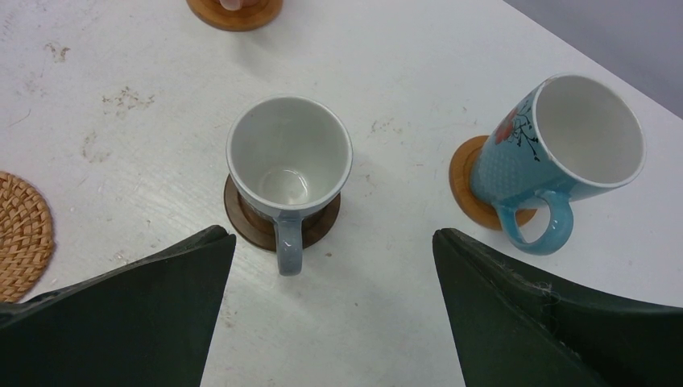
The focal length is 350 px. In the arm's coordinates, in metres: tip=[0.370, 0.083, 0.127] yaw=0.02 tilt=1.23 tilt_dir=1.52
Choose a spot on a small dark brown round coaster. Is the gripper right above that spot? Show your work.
Small dark brown round coaster: at (252, 226)
Spot straight below the gripper: (302, 272)
Error right in the picture ≈ -0.039 m
Error up in the picture ≈ 0.032 m
Picture right, in the arm's axes = (cos(yaw), sin(yaw)) = (cos(0.02), sin(0.02)) = (1.000, 0.020)
Picture up, in the arm's axes = (-sin(yaw), cos(yaw)) = (-0.020, 1.000)
Move = error right · picture right + error up · picture up = -0.039 · (1.000, 0.020) + 0.032 · (-0.020, 1.000) = (-0.040, 0.031) m
New position = tip + move = (0.370, 0.083) + (-0.040, 0.031) = (0.330, 0.114) m
Length of the move = √((-0.040)² + 0.031²) = 0.051 m
Lined up (within 0.02 m)? 0.051 ≥ 0.02, so no
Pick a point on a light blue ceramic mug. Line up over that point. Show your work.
Light blue ceramic mug: at (548, 155)
Spot straight below the gripper: (302, 272)
Error right in the picture ≈ 0.134 m
Error up in the picture ≈ 0.058 m
Picture right, in the arm's axes = (cos(yaw), sin(yaw)) = (cos(0.02), sin(0.02)) = (1.000, 0.020)
Picture up, in the arm's axes = (-sin(yaw), cos(yaw)) = (-0.020, 1.000)
Move = error right · picture right + error up · picture up = 0.134 · (1.000, 0.020) + 0.058 · (-0.020, 1.000) = (0.133, 0.061) m
New position = tip + move = (0.370, 0.083) + (0.133, 0.061) = (0.503, 0.144) m
Length of the move = √(0.133² + 0.061²) = 0.146 m
Lined up before moving (within 0.02 m)? 0.146 ≥ 0.02, so no
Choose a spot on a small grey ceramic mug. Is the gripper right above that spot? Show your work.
Small grey ceramic mug: at (290, 149)
Spot straight below the gripper: (302, 272)
Error right in the picture ≈ -0.016 m
Error up in the picture ≈ 0.080 m
Picture right, in the arm's axes = (cos(yaw), sin(yaw)) = (cos(0.02), sin(0.02)) = (1.000, 0.020)
Picture up, in the arm's axes = (-sin(yaw), cos(yaw)) = (-0.020, 1.000)
Move = error right · picture right + error up · picture up = -0.016 · (1.000, 0.020) + 0.080 · (-0.020, 1.000) = (-0.018, 0.080) m
New position = tip + move = (0.370, 0.083) + (-0.018, 0.080) = (0.352, 0.163) m
Length of the move = √((-0.018)² + 0.080²) = 0.082 m
Lined up (within 0.02 m)? 0.082 ≥ 0.02, so no
